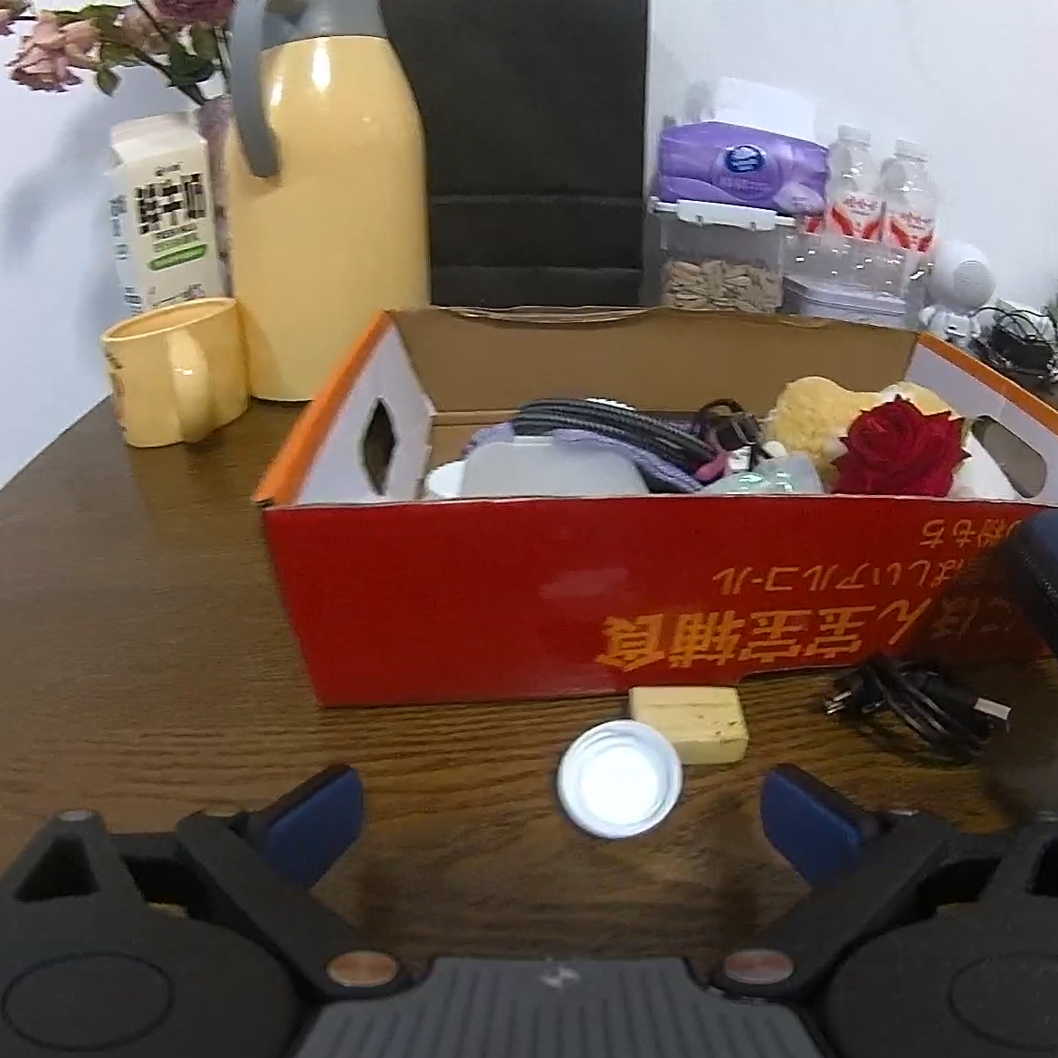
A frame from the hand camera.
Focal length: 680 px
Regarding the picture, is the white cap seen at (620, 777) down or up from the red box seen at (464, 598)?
Down
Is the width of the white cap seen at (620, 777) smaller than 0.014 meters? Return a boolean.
False
